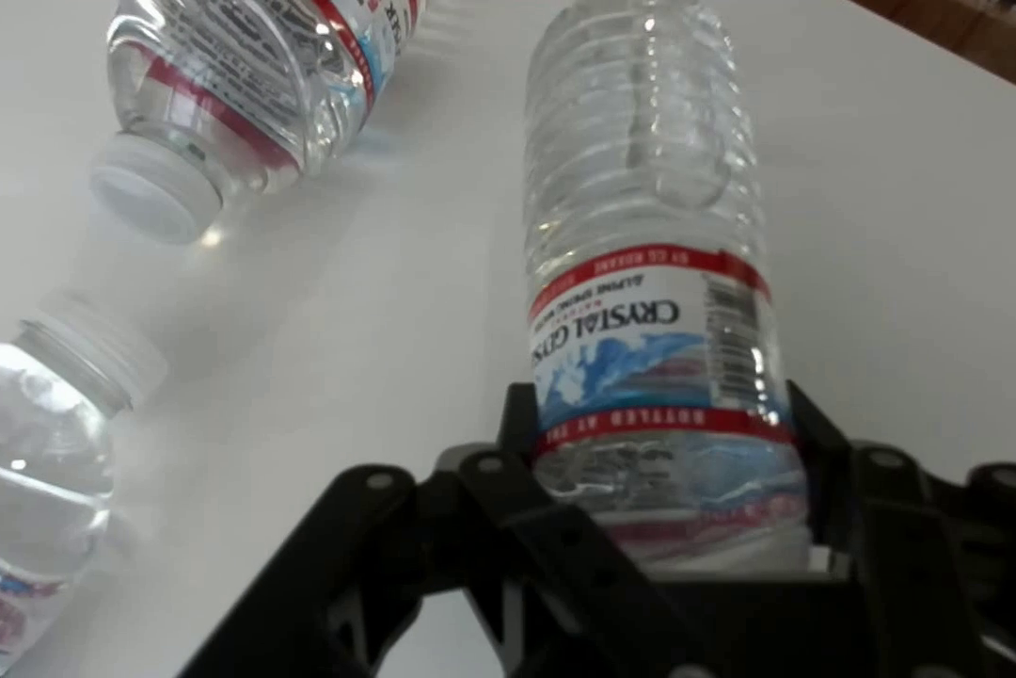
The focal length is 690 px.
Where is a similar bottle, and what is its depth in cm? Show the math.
Position in the image: (20, 398)
Endpoints: (41, 312), (41, 633)
Apparent span = 633 − 312 = 321 px
Physical span ≈ 6.2 cm
Depth = focal length × physical span ÷ apparent span = 690 × 6.2 ÷ 321 = 13.3 cm
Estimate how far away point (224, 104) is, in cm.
17.4
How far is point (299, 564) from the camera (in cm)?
9.6
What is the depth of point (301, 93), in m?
0.181
